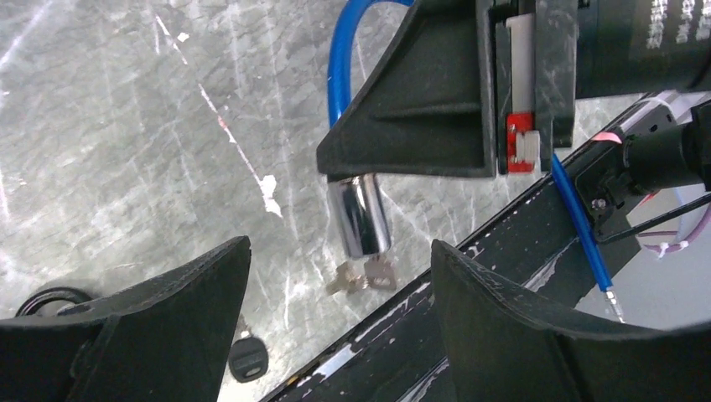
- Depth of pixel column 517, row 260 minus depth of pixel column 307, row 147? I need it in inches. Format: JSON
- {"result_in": 2}
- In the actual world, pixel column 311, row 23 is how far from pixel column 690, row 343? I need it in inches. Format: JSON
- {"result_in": 13}
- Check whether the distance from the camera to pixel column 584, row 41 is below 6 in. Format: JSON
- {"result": true}
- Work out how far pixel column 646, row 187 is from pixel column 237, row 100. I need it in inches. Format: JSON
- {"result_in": 17}
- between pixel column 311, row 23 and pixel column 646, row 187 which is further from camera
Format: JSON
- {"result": "pixel column 646, row 187"}
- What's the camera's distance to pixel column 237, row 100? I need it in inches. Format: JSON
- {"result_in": 11}
